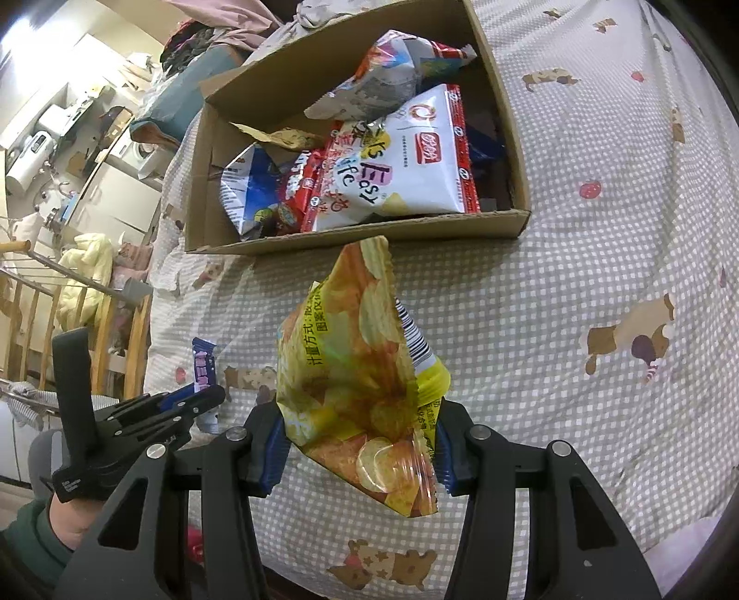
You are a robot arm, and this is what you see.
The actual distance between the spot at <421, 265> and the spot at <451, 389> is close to 9.0 centimetres.
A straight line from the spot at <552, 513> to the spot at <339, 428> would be 7.2 centimetres long.
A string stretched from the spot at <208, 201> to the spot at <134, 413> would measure 22.0 centimetres.
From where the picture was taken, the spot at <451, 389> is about 17.2 centimetres away.
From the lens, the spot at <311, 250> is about 25.4 centimetres away.
